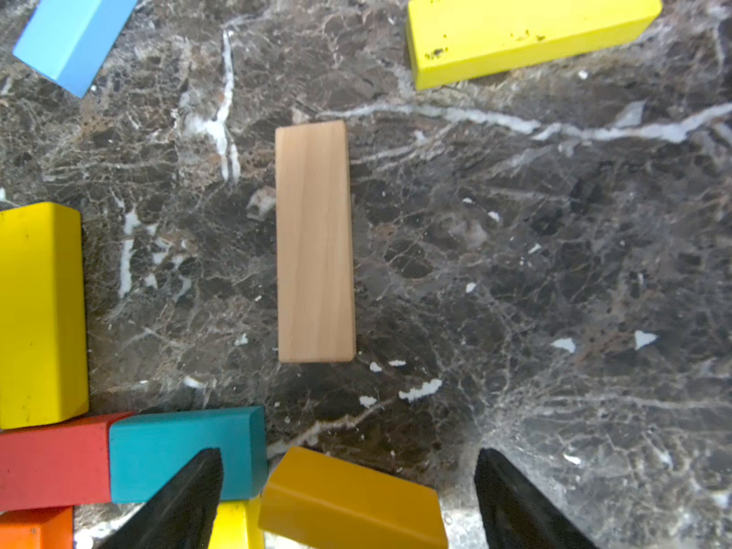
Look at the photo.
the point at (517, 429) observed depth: 4.9 in
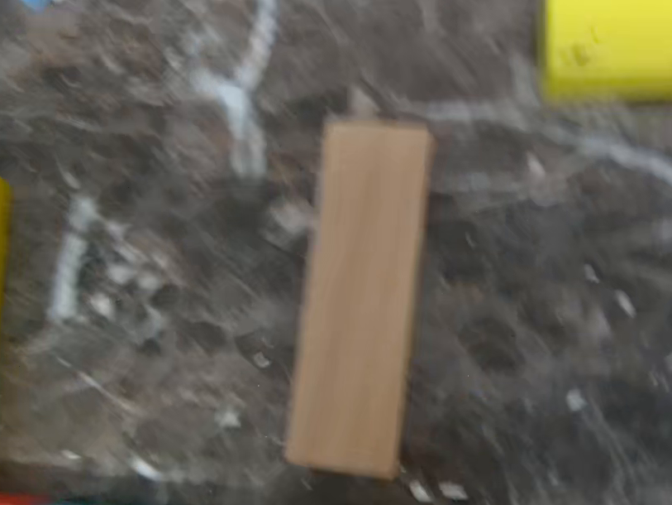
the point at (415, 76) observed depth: 7.1 in
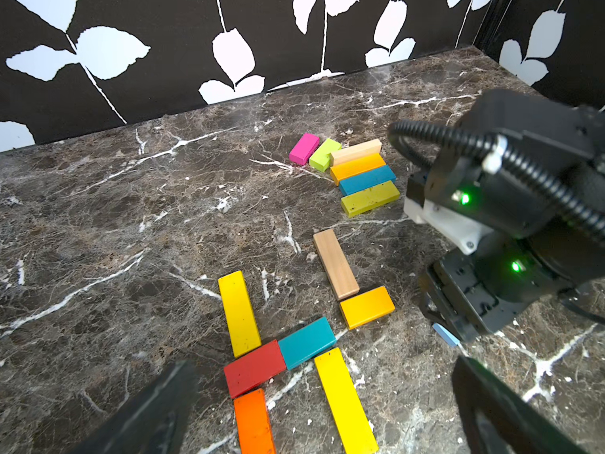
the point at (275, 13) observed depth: 19.7 in
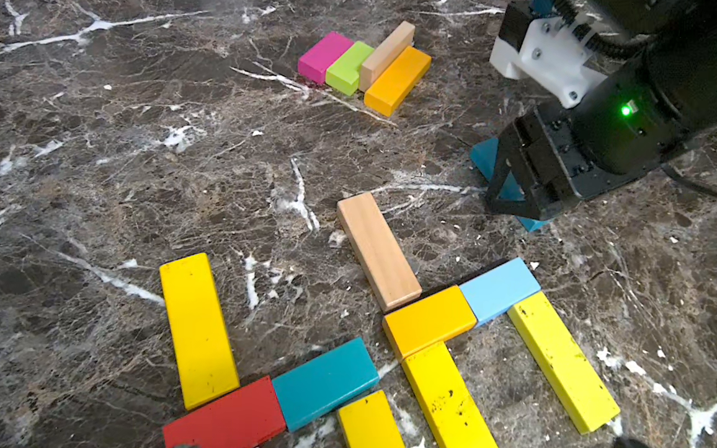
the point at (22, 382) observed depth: 10.3 in
